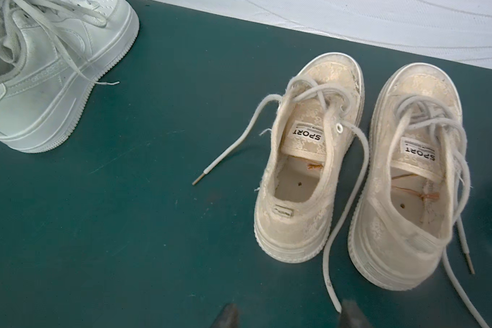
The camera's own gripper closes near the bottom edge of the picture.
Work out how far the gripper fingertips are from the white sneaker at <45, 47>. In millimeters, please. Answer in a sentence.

The fingertips are 400 mm from the white sneaker at <45, 47>.

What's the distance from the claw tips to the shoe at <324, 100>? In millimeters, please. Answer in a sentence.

The shoe at <324, 100> is 193 mm away.

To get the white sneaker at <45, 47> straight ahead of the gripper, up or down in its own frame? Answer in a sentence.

In the end effector's frame, pointing straight at the white sneaker at <45, 47> requires the gripper to move up.

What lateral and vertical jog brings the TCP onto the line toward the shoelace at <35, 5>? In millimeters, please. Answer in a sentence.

Go 299 mm left and 133 mm up.

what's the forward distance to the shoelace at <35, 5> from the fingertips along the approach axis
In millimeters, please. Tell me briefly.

About 279 mm.

